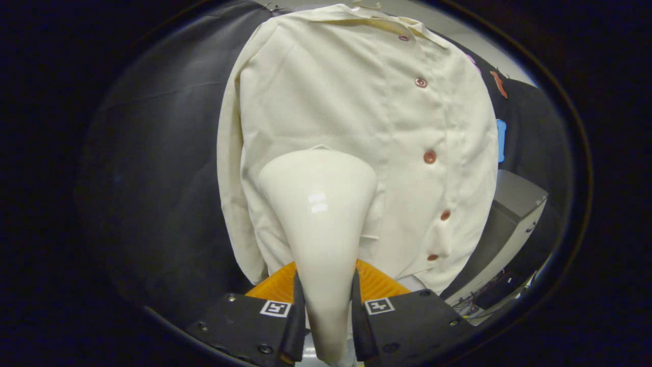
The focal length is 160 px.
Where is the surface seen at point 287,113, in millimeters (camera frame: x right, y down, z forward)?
(-37, -73, 123)

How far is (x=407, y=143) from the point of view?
131 mm

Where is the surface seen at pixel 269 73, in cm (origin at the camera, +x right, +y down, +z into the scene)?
(-5.6, -12.0, 10.5)

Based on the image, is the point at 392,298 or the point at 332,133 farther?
the point at 332,133

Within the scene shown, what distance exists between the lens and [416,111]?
12.1 centimetres

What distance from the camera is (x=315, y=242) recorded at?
0.098 meters

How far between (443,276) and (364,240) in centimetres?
19.6

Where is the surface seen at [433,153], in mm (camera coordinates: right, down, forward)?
(102, -39, 136)

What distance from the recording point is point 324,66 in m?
0.102

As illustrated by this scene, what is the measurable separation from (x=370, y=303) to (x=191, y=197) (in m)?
0.272

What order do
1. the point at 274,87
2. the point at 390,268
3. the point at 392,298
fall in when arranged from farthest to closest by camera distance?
1. the point at 390,268
2. the point at 274,87
3. the point at 392,298

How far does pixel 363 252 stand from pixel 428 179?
0.110 m

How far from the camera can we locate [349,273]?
3.91 inches

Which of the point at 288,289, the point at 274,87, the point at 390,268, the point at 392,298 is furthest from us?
the point at 390,268

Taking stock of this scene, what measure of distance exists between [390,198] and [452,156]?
9.0 cm

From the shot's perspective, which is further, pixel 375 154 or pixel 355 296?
pixel 375 154

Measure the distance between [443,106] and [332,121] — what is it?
118 mm

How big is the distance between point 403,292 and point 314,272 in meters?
0.061

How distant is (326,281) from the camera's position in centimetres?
9.3

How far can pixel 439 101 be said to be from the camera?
0.375 ft

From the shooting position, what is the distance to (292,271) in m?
0.112

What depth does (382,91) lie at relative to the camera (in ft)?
0.374

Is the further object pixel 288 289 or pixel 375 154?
pixel 375 154
